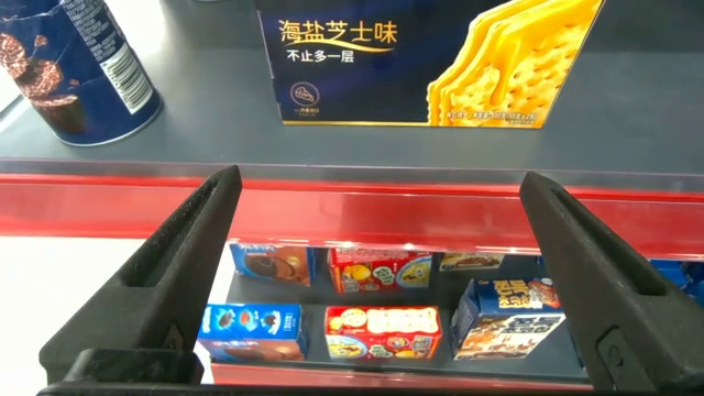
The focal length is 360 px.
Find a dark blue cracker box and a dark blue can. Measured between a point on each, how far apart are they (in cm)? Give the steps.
Dark blue cracker box: at (429, 59), depth ~ 17.6 cm
Dark blue can: at (94, 67), depth ~ 17.8 cm
Offset across the image ~ 16.7 cm
Depth offset = 17.8 - 17.6 = 0.2 cm
Straight-line distance = sqrt(offset across the image**2 + depth offset**2) = sqrt(16.7**2 + 0.2**2) = 16.7 cm
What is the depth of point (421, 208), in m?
0.187
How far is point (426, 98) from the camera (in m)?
0.193
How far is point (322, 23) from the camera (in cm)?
16.5
